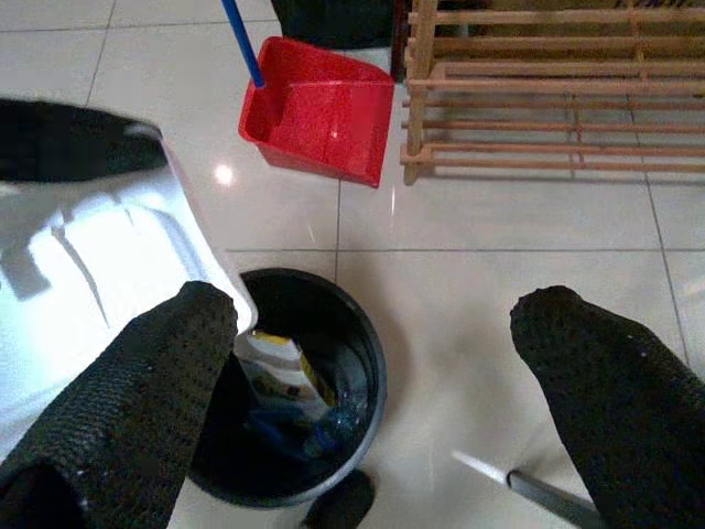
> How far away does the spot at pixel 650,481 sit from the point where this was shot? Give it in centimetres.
Approximately 6.4 cm.
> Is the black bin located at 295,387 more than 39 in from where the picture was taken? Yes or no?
No.
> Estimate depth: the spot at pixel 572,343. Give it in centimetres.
Approximately 8.2 cm.
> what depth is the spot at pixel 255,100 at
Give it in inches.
Approximately 30.0 in.
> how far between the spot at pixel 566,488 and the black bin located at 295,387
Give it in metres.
Approximately 0.414 m.
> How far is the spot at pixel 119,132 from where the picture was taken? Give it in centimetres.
Approximately 19.3 cm.
